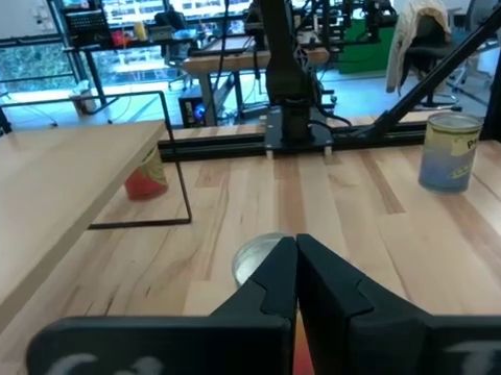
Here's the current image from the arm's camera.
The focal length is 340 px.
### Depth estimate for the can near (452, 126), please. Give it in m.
That's 0.44 m.

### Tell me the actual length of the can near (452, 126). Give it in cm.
It comes to about 11 cm.

